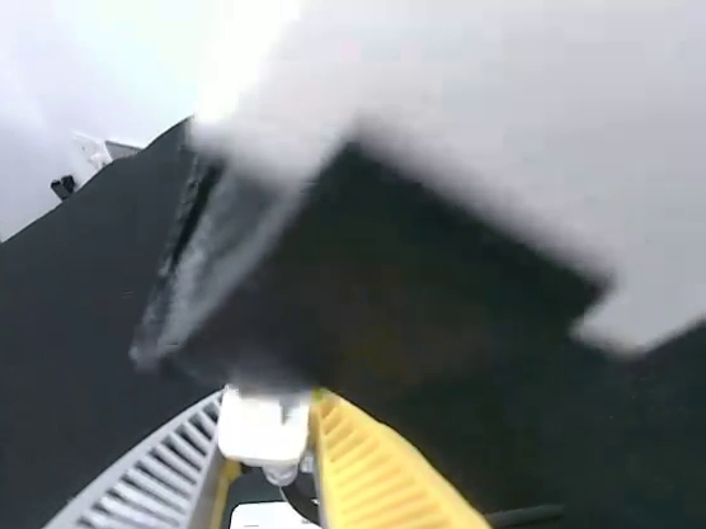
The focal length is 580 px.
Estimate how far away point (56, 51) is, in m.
1.25
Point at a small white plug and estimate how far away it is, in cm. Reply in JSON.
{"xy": [264, 439], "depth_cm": 10.6}
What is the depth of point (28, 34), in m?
1.26
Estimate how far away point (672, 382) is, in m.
0.24
